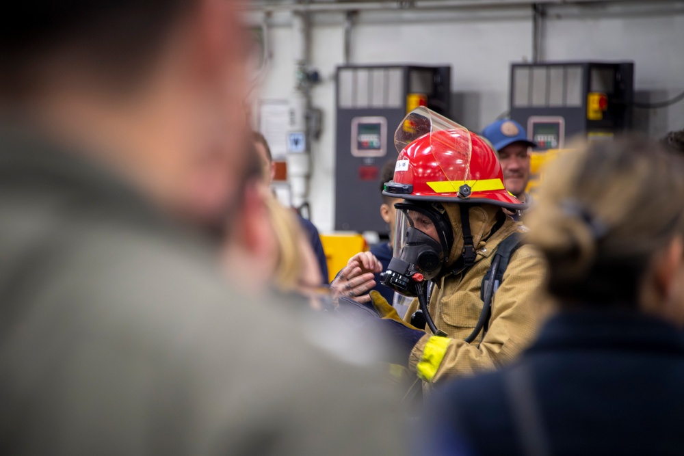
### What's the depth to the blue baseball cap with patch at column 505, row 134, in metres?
3.9

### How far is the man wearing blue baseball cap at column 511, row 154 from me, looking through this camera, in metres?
3.9

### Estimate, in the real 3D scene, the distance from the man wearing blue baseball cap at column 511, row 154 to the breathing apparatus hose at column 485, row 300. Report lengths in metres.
1.6

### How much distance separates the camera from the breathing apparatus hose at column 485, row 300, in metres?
2.4

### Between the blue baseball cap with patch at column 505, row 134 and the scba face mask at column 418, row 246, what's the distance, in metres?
1.5

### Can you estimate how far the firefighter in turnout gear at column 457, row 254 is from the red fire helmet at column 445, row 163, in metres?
0.2

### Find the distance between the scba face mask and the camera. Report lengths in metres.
2.5

